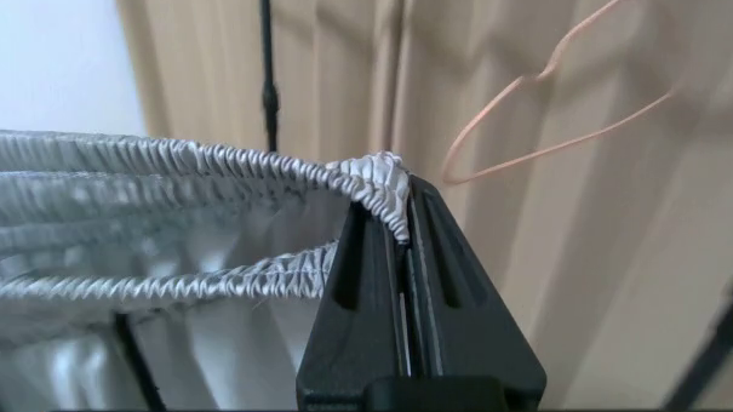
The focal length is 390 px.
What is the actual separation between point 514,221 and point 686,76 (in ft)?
1.14

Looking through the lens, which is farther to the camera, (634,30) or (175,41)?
(175,41)

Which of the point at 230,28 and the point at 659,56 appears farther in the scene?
the point at 230,28

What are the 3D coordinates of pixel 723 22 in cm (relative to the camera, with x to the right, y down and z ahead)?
(45.3, -23.3, 49.0)

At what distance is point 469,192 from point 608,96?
29.9 cm

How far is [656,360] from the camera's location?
0.73 m

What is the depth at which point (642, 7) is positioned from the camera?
53.7 centimetres

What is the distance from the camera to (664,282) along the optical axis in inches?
26.00

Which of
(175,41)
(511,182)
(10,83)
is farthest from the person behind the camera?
(10,83)

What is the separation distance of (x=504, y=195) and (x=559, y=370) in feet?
1.46

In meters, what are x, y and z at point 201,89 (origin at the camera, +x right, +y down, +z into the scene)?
(-0.479, -0.340, 1.134)

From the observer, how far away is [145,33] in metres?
1.13

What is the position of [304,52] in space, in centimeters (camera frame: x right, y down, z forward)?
(-14.0, -34.9, 88.8)

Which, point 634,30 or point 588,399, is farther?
point 588,399

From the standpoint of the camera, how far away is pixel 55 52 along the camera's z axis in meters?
1.44

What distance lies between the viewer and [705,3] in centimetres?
49.3

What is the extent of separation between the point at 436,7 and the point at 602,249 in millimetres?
517

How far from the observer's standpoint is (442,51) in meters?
0.70

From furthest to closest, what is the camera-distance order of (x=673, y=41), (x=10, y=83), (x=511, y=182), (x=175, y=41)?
1. (x=10, y=83)
2. (x=175, y=41)
3. (x=511, y=182)
4. (x=673, y=41)

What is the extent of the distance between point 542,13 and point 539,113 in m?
0.15

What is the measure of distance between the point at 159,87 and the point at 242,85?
1.297 ft

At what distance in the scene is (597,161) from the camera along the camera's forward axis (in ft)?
2.13

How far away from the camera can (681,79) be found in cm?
53.9
